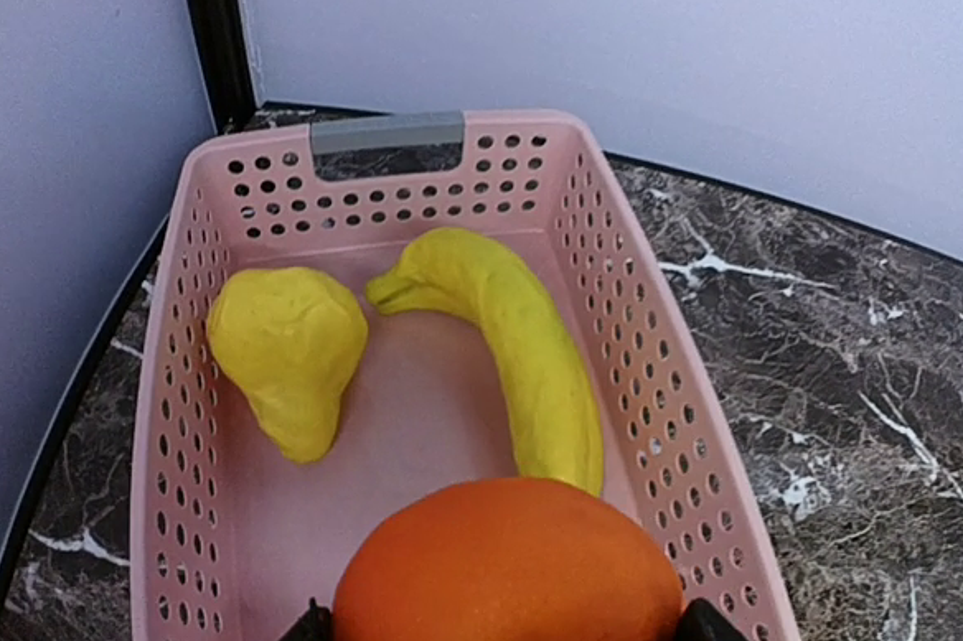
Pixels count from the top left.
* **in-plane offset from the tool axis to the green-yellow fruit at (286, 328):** Left: 8.8 centimeters; up: 0.1 centimeters
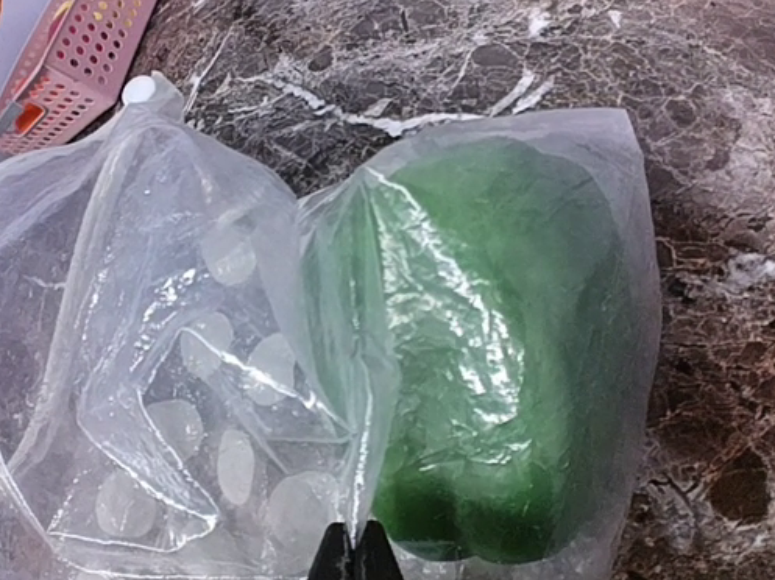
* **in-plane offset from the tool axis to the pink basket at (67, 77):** Left: 24.4 centimeters; up: 6.9 centimeters
